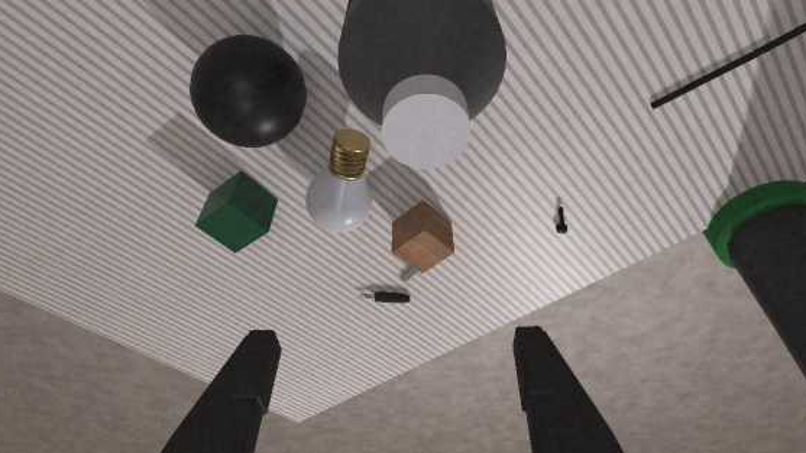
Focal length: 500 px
Input: is the bulb more right than the gripper fingers
Answer yes or no.
Output: no
Input: Question for the scene: gripper goes 9 cm ahead in its facing direction — is the bulb still beyond it? Answer yes or no.
Output: yes
Input: How far across, left or right, is the bolt from the jaws (centimeters)? Reply in plain English.
Output: 12.4 cm to the right or so.
Input: How far do I need to slide sideways to line up with the surface at (135, 130) (centimeters)? Reply in plain English.
Output: Best guess: 19.8 cm to the left.
Input: distance from fingertips to the cube located at (421, 238) (centimeters)? Reply in plain English.
Output: I estimate 25.5 cm.
Input: How much farther forward along the approach axis is the bolt than the fingertips (centimeters)? Reply in plain English.
Output: Still 22.4 cm.
Input: Does the end effector have to travel left to line up with the ball? Answer yes or no.
Output: yes
